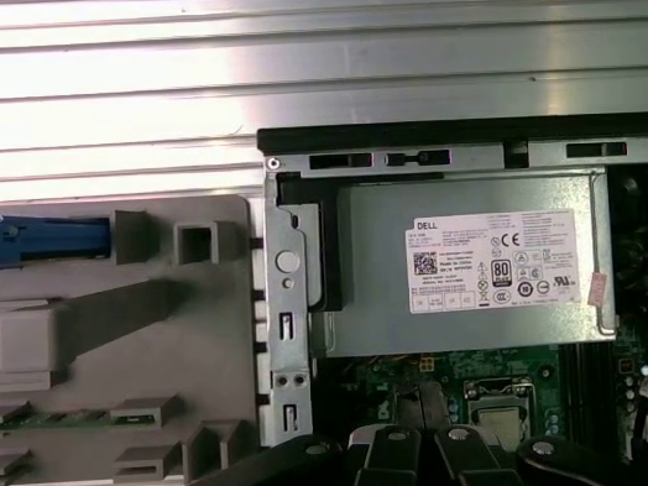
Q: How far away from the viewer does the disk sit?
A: 27.4 centimetres
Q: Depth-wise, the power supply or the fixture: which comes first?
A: the power supply
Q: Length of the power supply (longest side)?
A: 12.0 centimetres
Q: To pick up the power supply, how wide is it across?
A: 7.7 centimetres
